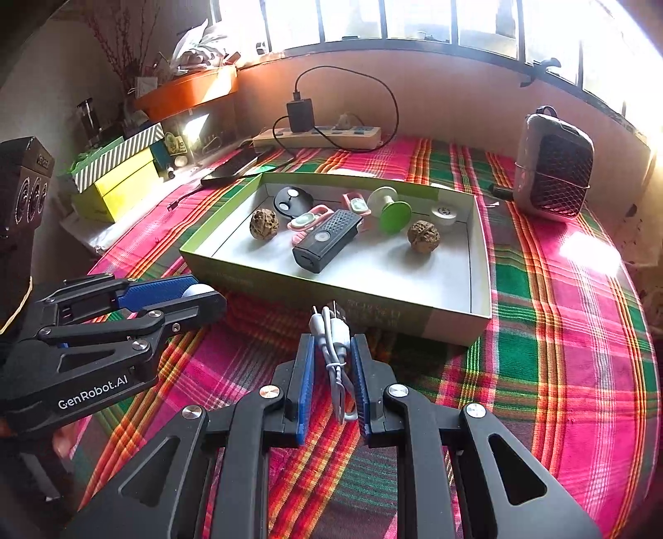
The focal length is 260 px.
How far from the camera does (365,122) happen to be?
0.48 metres

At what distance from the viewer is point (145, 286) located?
13.0cm

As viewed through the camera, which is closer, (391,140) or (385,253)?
(385,253)

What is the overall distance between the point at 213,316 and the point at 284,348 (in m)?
0.05

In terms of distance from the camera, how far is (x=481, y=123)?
0.37 metres

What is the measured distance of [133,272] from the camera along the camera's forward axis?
24.4cm

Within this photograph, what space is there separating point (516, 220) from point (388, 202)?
0.17 metres

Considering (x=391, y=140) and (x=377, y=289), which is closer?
(x=377, y=289)

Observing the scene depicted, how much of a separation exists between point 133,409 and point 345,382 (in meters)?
0.17

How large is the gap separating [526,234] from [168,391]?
1.227 ft

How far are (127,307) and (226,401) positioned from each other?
0.09m

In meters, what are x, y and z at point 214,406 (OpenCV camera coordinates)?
(-0.075, 0.084, 0.140)

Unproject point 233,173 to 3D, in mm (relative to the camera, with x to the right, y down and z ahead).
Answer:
(-150, -162, 354)

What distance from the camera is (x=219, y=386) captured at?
0.15 metres

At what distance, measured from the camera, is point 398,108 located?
0.43 m

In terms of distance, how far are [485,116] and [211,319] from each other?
555 millimetres

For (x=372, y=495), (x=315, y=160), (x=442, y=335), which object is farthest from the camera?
(x=315, y=160)

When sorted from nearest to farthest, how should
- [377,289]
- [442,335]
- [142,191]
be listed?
[442,335], [377,289], [142,191]

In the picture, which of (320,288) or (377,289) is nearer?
(320,288)

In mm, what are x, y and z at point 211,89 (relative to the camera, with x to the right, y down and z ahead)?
(-263, -418, 406)

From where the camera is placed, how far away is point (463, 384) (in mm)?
134

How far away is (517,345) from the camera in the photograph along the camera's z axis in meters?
0.14

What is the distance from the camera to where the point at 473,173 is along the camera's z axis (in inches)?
12.96
